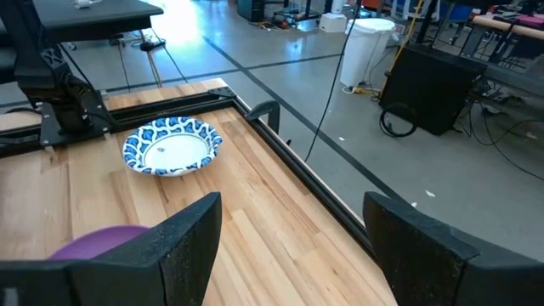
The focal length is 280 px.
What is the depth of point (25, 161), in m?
0.532
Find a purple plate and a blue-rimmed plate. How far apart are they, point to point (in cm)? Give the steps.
Purple plate: pixel (100, 240), depth ≈ 39.5 cm
Blue-rimmed plate: pixel (171, 147), depth ≈ 59.0 cm
Gap in the image plane ≈ 14.4 cm
Depth gap = 59.0 − 39.5 = 19.5 cm
Straight-line distance = √(gap in the image plane² + depth gap²) = √(14.4² + 19.5²) = 24.2 cm
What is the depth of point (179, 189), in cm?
50.4
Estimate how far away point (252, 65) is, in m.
3.047
